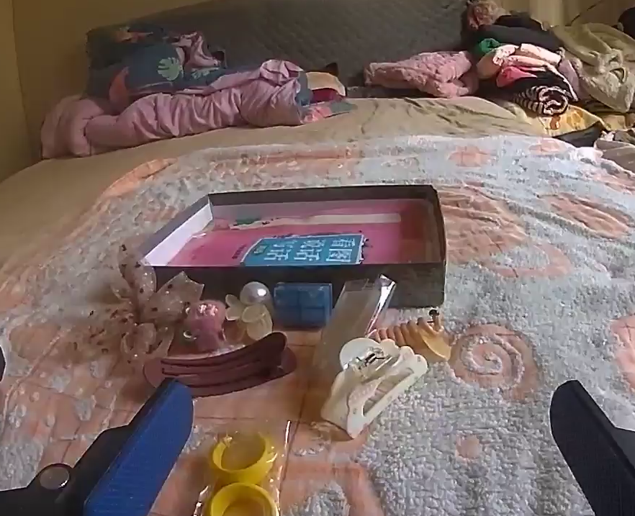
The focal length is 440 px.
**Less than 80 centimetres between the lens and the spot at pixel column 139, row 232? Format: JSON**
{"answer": true}

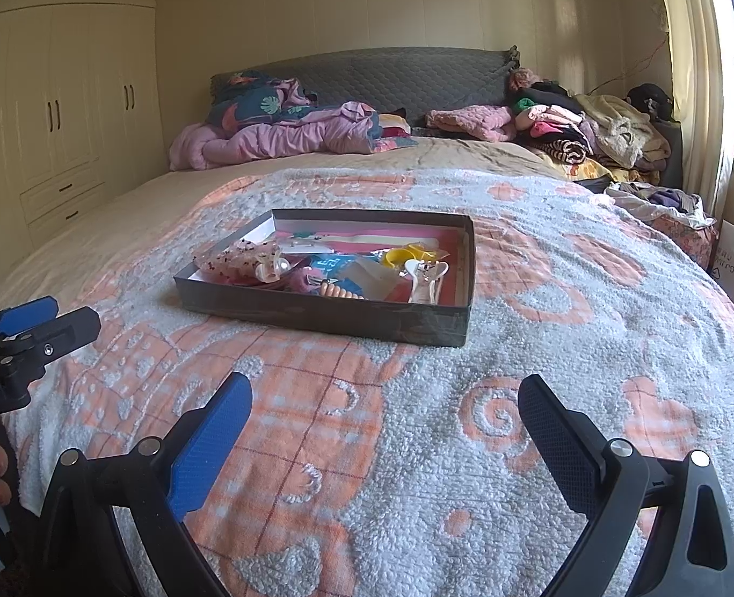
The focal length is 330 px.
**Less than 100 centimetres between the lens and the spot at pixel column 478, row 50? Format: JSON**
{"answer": false}

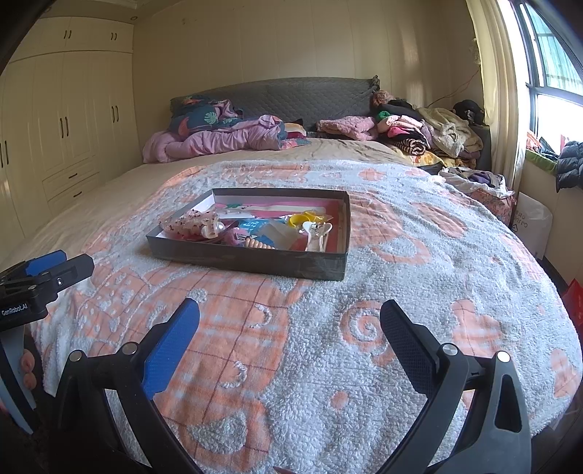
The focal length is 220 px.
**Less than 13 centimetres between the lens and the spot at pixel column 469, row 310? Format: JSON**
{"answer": false}

